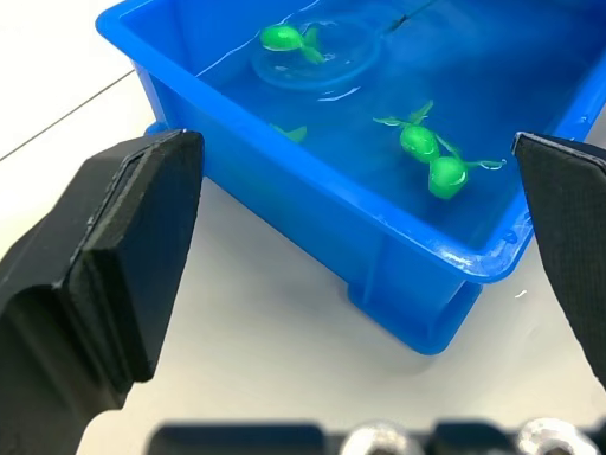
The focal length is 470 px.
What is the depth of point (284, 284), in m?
0.206
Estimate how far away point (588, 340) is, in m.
0.074
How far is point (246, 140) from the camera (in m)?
0.161
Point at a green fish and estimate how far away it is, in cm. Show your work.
Location: (281, 37)
Endpoints: (261, 42), (317, 45)
Apparent size = √((317 − 261)² + (45 − 42)²) = 56 px
Real size ≈ 3.4 cm
Distance = focal length × real size ÷ apparent size = 470 × 3.4 ÷ 56 = 28.5 cm
